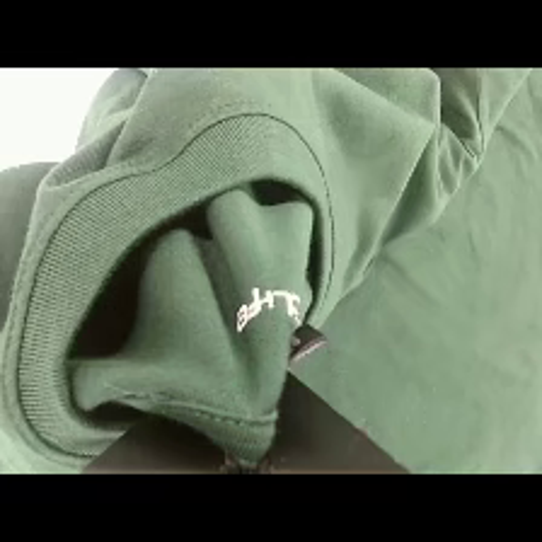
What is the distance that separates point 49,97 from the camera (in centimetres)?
27.9

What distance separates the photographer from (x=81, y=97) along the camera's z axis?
11.26 inches
